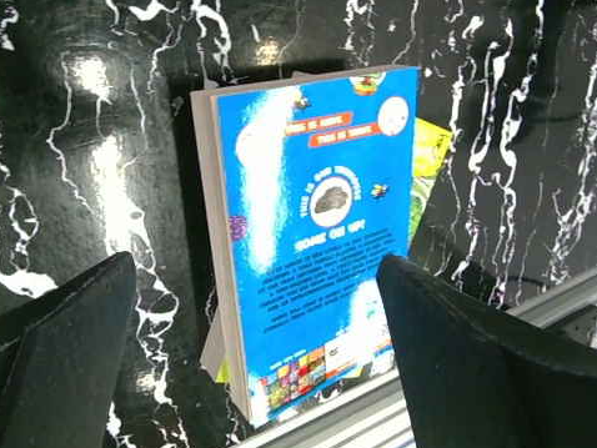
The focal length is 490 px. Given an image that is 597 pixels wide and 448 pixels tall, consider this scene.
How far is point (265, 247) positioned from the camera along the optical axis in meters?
0.262

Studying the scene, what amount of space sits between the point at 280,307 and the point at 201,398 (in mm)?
106

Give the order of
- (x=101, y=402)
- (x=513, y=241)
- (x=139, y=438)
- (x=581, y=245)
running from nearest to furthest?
(x=101, y=402) < (x=139, y=438) < (x=513, y=241) < (x=581, y=245)

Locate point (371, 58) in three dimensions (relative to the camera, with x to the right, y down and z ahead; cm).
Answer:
(4.8, -10.9, 31.8)

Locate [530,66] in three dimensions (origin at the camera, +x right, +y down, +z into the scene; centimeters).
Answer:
(19.4, -13.3, 41.3)

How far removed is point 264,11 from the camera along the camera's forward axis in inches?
10.47

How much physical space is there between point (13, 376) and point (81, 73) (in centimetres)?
18.9

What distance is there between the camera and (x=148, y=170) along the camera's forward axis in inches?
10.22

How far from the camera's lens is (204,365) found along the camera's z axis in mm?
322

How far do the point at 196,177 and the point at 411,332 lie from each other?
0.183m

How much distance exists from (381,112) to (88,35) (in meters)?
0.160

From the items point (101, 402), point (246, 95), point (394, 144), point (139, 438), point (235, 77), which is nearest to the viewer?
point (101, 402)

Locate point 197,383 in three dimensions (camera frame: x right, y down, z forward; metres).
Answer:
(-0.068, 0.107, 0.329)

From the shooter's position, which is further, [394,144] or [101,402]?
[394,144]

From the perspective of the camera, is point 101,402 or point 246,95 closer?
point 101,402

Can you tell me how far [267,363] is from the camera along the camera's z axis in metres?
0.289

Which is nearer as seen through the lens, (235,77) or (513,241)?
(235,77)

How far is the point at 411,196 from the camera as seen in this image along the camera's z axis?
348 mm

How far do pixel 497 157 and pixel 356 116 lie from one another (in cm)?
21.4

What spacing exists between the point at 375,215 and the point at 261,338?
101 millimetres

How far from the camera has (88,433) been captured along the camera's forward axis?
0.106 m

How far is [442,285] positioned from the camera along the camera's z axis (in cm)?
12.1

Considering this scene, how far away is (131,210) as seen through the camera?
0.262 meters
